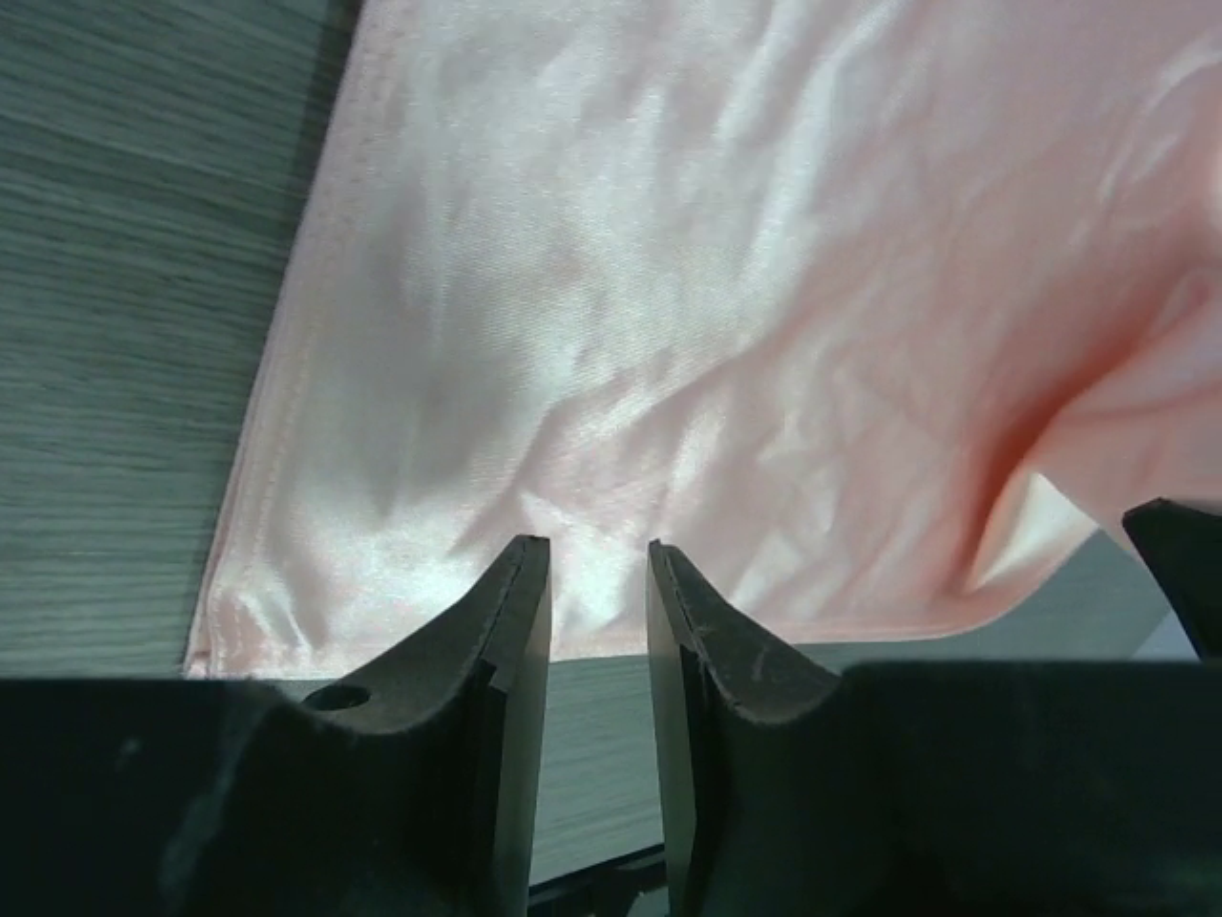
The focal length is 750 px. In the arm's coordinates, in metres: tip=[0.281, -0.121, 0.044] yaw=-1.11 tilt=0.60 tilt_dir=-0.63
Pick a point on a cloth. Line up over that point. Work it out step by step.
Cloth: at (821, 295)
Spot straight below the gripper: (514, 461)
Offset right in the picture ≈ 0.093 m
Offset up in the picture ≈ 0.022 m
Picture right, in the arm's axes = (cos(yaw), sin(yaw)) = (cos(-1.11), sin(-1.11)) = (0.445, -0.896)
Picture up, in the arm's axes = (-sin(yaw), cos(yaw)) = (0.896, 0.445)
Move = offset right × picture right + offset up × picture up = 0.093 × (0.445, -0.896) + 0.022 × (0.896, 0.445) = (0.061, -0.074) m
Goal = tip + move = (0.281, -0.121) + (0.061, -0.074) = (0.342, -0.195) m
Length of the move = √(0.061² + (-0.074)²) = 0.096 m
Lined up already (within 0.02 m)? 0.096 ≥ 0.02, so no
